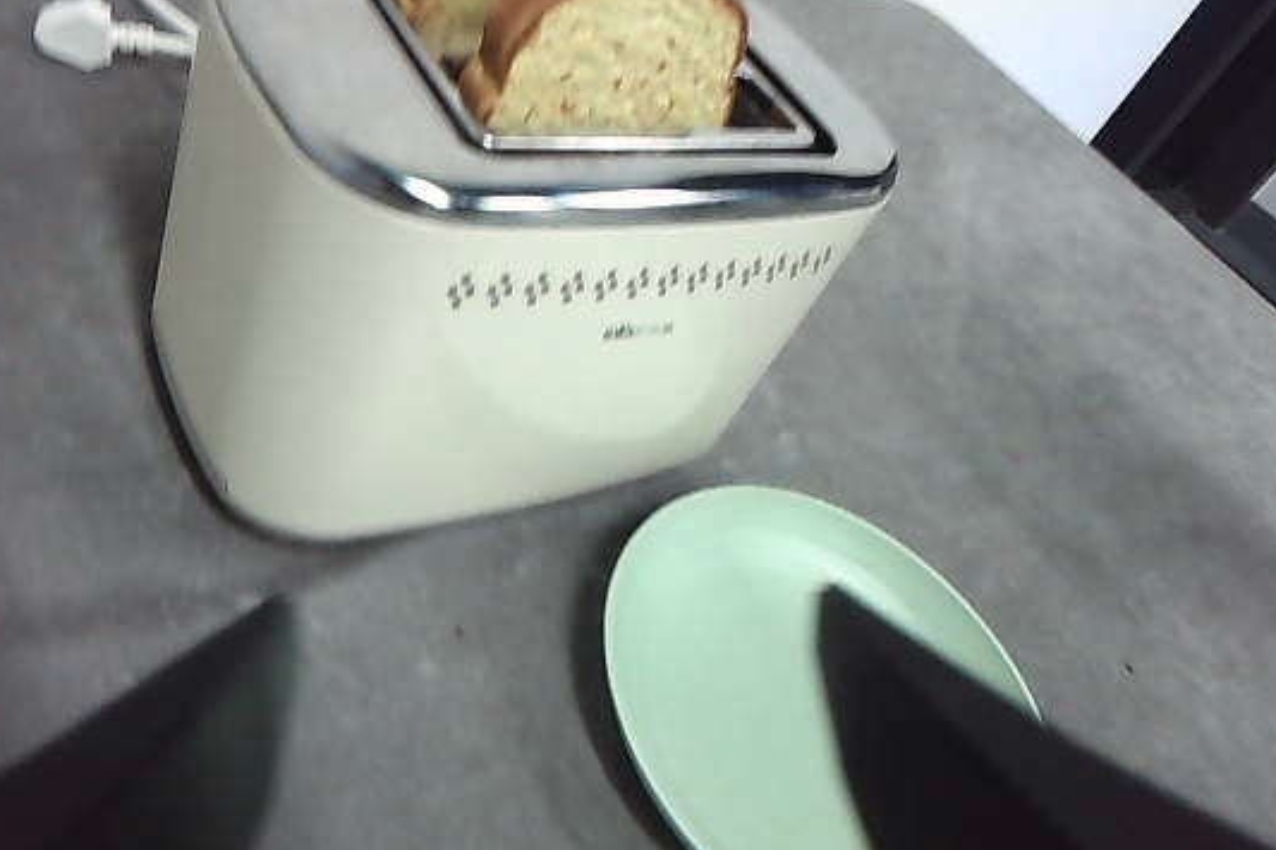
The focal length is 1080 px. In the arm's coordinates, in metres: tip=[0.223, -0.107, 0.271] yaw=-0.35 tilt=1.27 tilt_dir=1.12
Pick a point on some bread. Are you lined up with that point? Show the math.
Bread: pixel (611, 39)
Spot straight below the gripper: below the picture
Offset right in the picture ≈ 0.029 m
Offset up in the picture ≈ 0.262 m
Picture right, in the arm's axes = (cos(yaw), sin(yaw)) = (cos(-0.35), sin(-0.35)) = (0.939, -0.343)
Picture up, in the arm's axes = (-sin(yaw), cos(yaw)) = (0.343, 0.939)
Move = offset right · picture right + offset up · picture up = 0.029 · (0.939, -0.343) + 0.262 · (0.343, 0.939) = (0.117, 0.236) m
Goal = tip + move = (0.223, -0.107) + (0.117, 0.236) = (0.340, 0.129) m
Distance to move = √(0.117² + 0.236²) = 0.263 m
Lined up (within 0.02 m)? 0.263 ≥ 0.02, so no
